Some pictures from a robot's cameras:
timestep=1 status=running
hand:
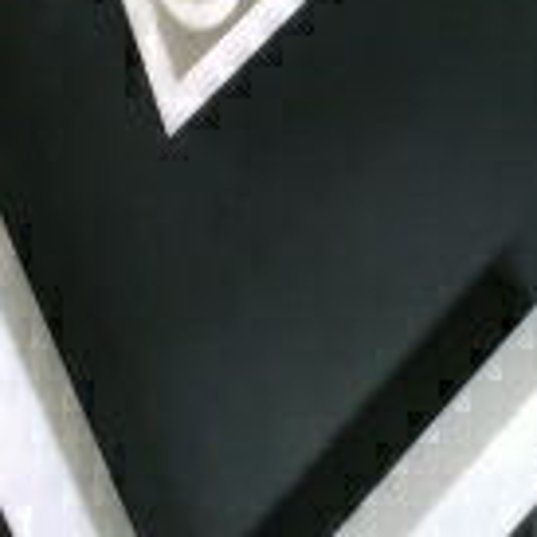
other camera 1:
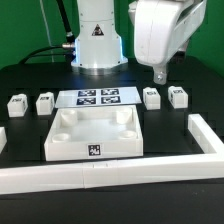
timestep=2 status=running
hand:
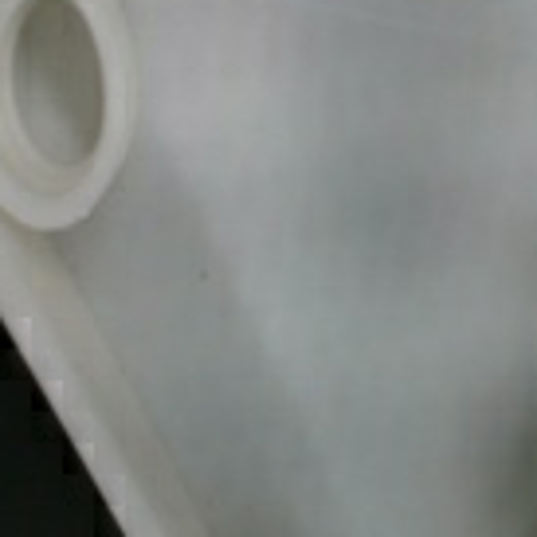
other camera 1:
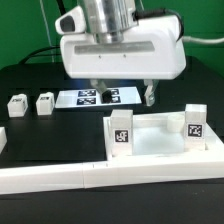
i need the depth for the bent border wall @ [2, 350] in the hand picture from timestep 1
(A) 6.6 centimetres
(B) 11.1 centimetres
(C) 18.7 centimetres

C

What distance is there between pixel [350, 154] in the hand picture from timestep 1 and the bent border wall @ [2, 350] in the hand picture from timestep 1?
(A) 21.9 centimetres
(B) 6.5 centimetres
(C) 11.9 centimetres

C

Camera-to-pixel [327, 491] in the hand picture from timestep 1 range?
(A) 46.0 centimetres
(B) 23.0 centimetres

B

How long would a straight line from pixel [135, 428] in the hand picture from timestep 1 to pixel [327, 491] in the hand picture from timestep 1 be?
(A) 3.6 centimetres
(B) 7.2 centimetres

B

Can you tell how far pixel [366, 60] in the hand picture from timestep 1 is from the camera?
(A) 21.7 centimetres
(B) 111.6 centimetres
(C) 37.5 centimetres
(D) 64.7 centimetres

A

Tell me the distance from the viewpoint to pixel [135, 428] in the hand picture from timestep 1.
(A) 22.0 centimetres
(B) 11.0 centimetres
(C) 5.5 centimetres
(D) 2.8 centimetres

A

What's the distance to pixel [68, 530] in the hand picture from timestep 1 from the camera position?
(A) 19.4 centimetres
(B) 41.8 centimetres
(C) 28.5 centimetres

A

